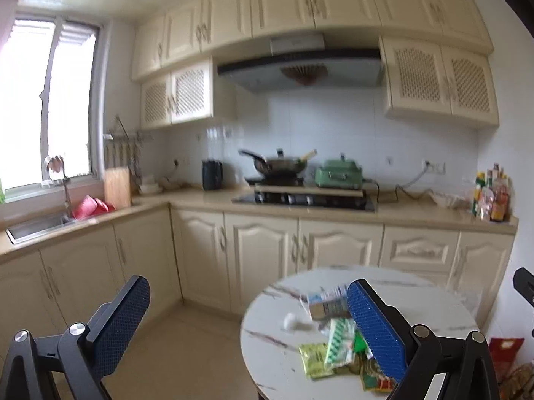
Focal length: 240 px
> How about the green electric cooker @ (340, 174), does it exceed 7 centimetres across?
yes
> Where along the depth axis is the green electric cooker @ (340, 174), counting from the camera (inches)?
I'd estimate 44.2 inches.
